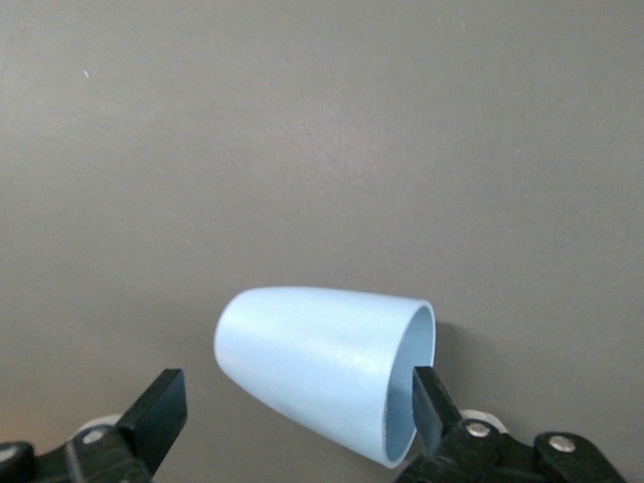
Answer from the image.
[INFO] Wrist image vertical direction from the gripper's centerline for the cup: up
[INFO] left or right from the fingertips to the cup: right
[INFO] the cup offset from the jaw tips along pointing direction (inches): 0.3
